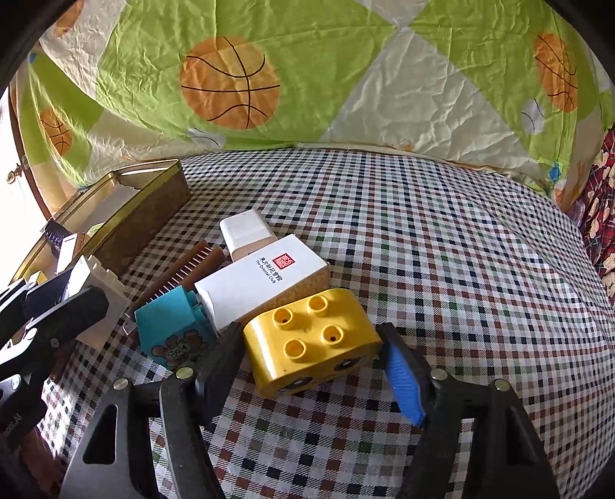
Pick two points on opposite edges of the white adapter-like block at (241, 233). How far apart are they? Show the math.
Physical size: about 3.5 cm
Endpoints: (225, 242), (265, 222)
Apparent size = sqrt((265 - 225)^2 + (242 - 222)^2) = 45 px
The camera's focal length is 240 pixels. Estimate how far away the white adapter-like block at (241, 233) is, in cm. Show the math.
Distance from the camera = focal length * physical size / apparent size = 240 * 3.5 / 45 = 18.7 cm
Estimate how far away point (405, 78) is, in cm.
22.1
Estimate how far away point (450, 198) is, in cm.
23.8
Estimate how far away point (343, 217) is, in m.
0.216
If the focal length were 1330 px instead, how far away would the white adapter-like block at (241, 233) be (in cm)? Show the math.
Distance from the camera = focal length * physical size / apparent size = 1330 * 3.5 / 45 = 103.4 cm
